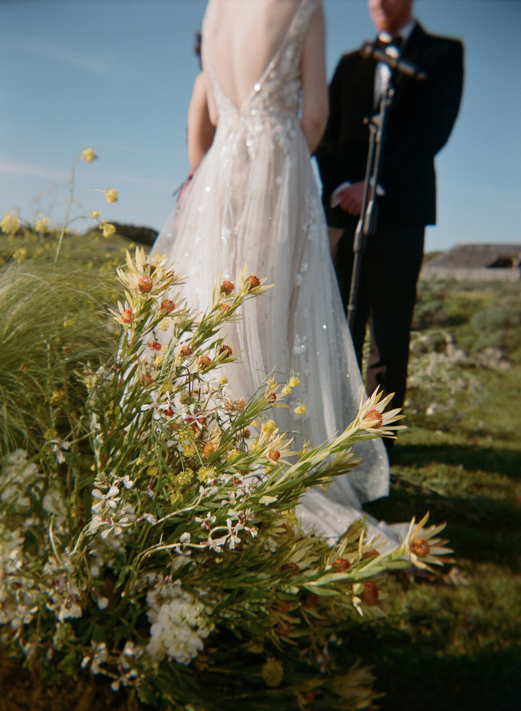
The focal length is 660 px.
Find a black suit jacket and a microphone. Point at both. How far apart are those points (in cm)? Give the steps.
Black suit jacket: pixel (403, 131), depth ≈ 237.1 cm
Microphone: pixel (393, 60), depth ≈ 217.9 cm
Offset across the image ≈ 18.7 cm
Depth offset = 237.1 − 217.9 = 19.2 cm
Total distance = √(offset across the image² + depth offset²) = √(18.7² + 19.2²) = 26.8 cm
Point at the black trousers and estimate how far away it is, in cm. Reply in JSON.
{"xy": [383, 301], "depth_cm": 248.9}
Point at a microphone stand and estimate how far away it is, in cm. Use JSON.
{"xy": [374, 169], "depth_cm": 220.0}
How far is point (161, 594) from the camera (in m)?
1.302
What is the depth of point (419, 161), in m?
2.366
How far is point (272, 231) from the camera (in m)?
1.960
